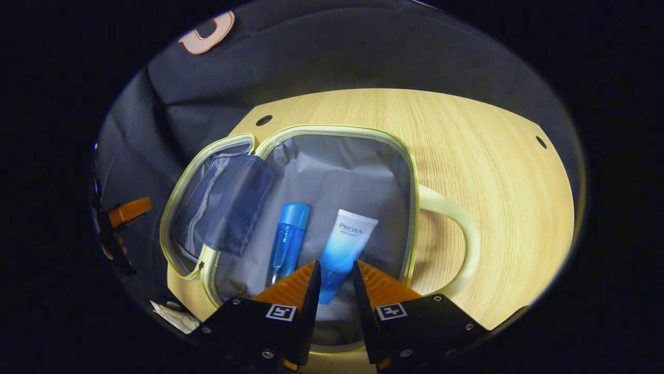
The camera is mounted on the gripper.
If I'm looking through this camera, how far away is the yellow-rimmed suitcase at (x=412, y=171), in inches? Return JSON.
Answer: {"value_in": 6}
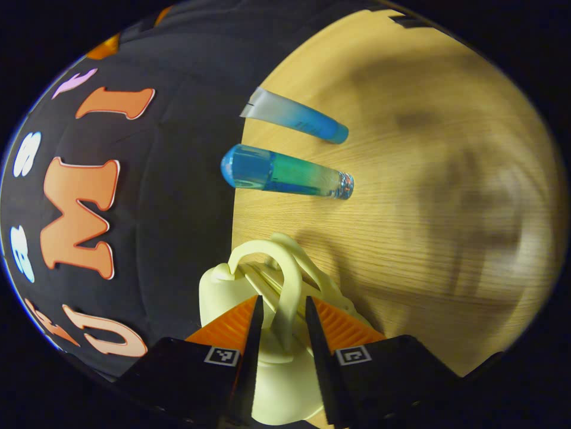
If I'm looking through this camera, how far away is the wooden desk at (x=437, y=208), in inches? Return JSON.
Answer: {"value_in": 5}
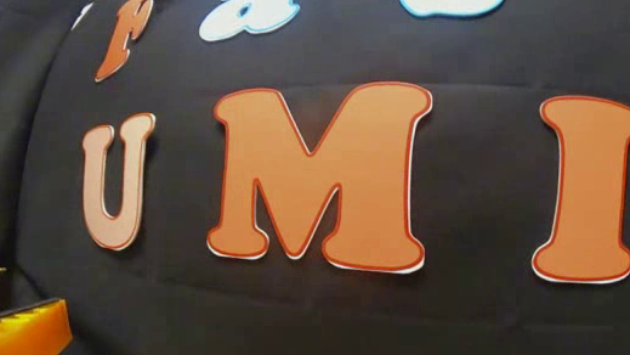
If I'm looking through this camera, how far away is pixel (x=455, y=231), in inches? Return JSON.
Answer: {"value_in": 19}
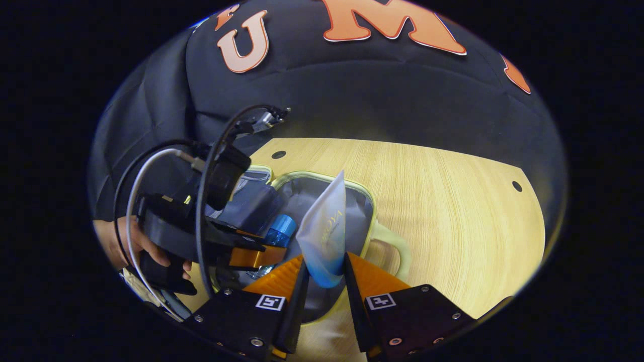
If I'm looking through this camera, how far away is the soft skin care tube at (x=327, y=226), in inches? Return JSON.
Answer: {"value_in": 4}
